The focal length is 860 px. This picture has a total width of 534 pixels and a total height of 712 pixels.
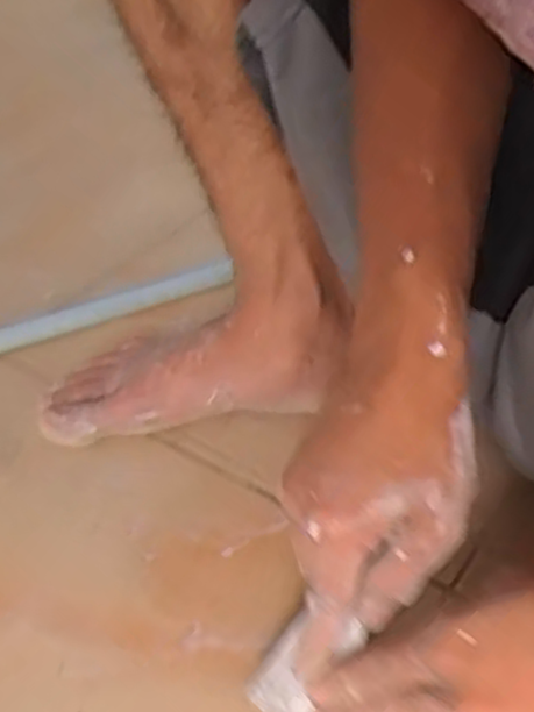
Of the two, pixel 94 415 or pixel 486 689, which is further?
pixel 94 415

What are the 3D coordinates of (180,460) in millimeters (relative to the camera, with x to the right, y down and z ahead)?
(-61, 73, 598)

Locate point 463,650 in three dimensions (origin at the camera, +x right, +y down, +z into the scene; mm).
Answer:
(82, 123, 354)

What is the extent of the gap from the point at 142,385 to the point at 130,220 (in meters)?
0.302

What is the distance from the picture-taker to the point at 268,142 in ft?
1.789

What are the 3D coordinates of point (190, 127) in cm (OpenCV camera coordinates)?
(-4.9, -14.0, 55.0)

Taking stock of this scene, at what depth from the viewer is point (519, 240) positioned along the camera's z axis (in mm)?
458

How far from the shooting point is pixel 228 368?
1.961 feet

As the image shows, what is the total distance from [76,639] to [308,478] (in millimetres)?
186

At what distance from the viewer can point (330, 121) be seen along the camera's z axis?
51.0 centimetres

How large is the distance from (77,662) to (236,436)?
0.675 feet

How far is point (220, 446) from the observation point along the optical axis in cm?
60.8

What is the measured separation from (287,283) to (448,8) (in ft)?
0.670

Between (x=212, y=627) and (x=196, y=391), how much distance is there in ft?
0.577

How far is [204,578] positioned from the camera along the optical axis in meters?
0.513

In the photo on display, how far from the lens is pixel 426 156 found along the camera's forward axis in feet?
1.378

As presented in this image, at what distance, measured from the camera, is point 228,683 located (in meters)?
0.453

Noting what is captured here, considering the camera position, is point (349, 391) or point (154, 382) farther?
point (154, 382)

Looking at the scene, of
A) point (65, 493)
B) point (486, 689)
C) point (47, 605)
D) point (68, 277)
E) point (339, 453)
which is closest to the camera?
point (486, 689)

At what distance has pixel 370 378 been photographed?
41.3 cm

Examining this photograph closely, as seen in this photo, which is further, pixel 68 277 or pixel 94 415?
pixel 68 277

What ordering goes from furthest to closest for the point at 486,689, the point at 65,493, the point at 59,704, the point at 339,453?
the point at 65,493
the point at 59,704
the point at 339,453
the point at 486,689

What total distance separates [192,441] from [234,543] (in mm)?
98
